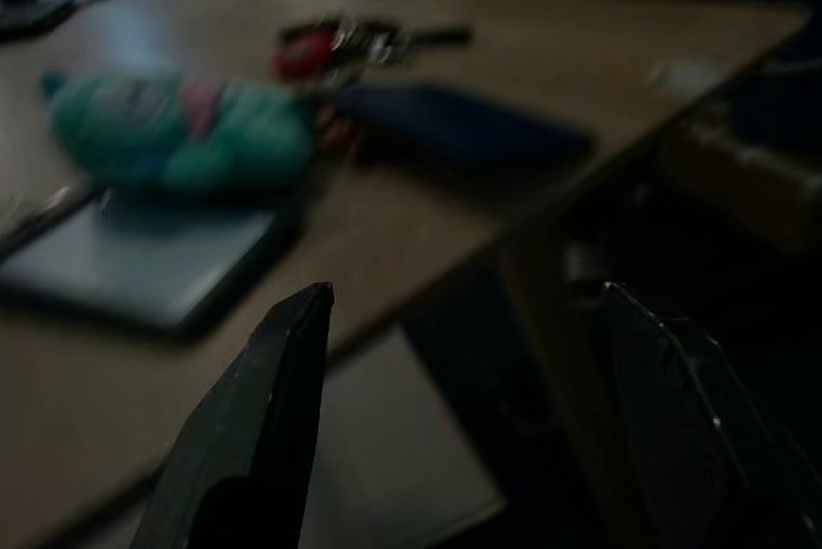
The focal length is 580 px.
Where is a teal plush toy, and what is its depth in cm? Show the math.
Location: (174, 132)
Endpoints: (54, 130), (311, 137)
Size in pixels = √((311 - 54)² + (137 - 130)²) = 257 px
Real size ≈ 9.3 cm
Distance from the camera = focal length · real size / size in pixels = 580 · 9.3 / 257 = 21.0 cm
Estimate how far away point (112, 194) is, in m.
0.233
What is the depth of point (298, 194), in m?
0.236
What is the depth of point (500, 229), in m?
0.199
